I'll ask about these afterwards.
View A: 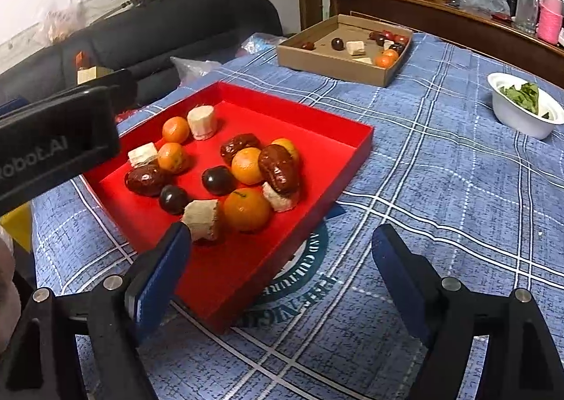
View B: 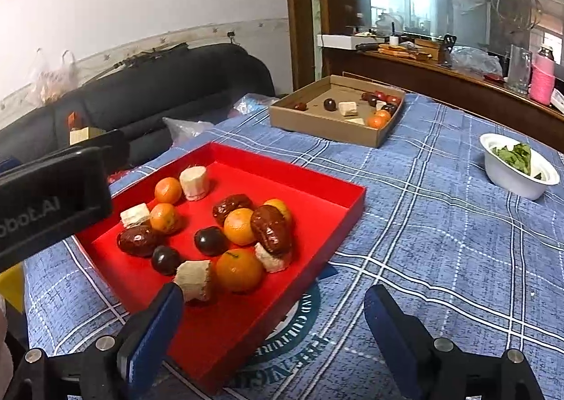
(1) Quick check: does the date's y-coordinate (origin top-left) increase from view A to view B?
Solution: yes
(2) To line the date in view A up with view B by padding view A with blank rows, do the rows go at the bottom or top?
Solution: top
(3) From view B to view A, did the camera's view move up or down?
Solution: down
